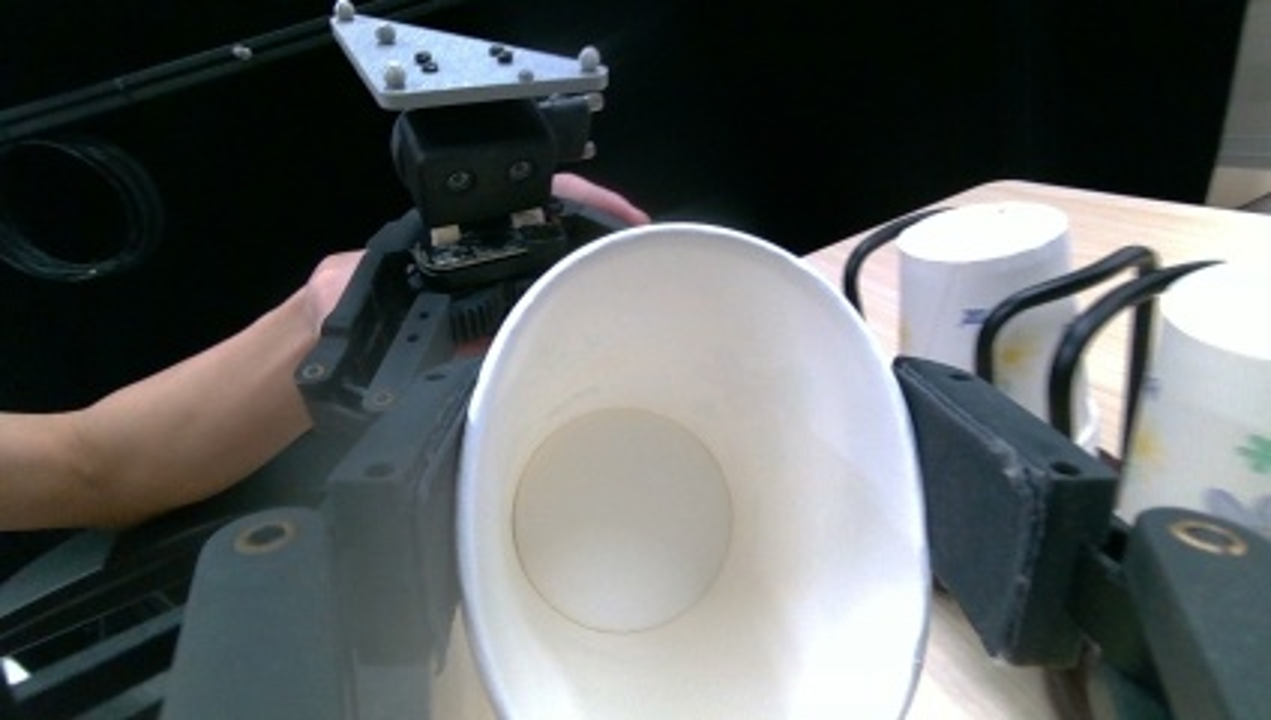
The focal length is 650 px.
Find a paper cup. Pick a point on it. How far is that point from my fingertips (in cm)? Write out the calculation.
Where the fingertips would meet: at (686, 397), depth: about 11.2 cm
Paper cup: at (693, 577), depth: about 12.8 cm
Ahead = object depth - fingertip depth = 12.8 - 11.2 = 1.6 cm
Right of the fingertips: about 0.3 cm
Down from the fingertips: about 3.6 cm
Straight-line distance = sqrt(ahead^2 + right^2 + down^2) = sqrt(1.6^2 + 0.3^2 + 3.6^2) = 4.0 cm
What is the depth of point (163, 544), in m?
0.38
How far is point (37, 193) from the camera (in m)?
0.83
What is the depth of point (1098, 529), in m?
0.07
